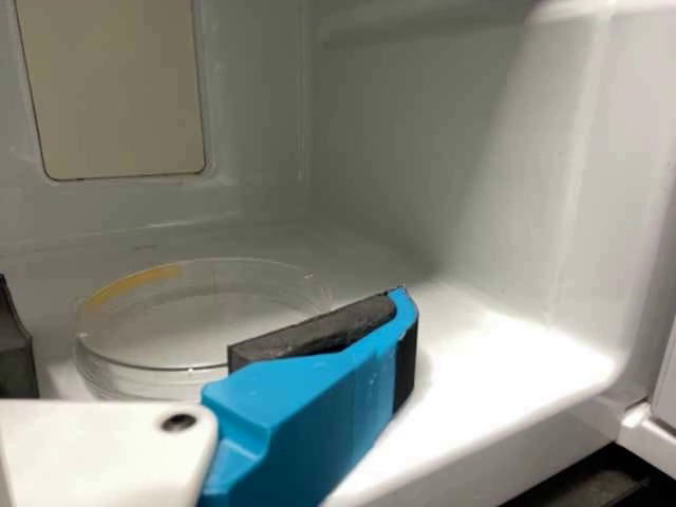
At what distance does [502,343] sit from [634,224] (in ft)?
0.21

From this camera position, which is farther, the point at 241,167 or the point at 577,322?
the point at 241,167

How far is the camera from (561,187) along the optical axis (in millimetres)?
177

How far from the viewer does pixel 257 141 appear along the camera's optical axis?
34.7 centimetres

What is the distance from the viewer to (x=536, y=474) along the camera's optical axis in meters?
0.17

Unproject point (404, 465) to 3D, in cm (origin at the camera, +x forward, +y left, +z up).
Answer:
(13.3, -1.9, -6.0)

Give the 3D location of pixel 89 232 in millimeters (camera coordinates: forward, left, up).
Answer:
(309, 158, 11)

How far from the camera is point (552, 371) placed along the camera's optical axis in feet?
0.57

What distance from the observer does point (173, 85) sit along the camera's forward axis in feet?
1.02

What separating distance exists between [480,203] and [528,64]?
0.06 meters

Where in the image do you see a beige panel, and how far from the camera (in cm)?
(111, 83), 29.4 cm

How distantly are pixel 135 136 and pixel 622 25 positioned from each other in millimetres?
271

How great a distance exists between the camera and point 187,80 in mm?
315

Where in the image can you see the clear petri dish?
[191, 317]

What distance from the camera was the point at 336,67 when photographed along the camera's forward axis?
315mm

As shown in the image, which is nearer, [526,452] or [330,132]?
[526,452]

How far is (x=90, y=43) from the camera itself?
282 mm

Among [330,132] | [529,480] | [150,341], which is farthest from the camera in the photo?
[330,132]
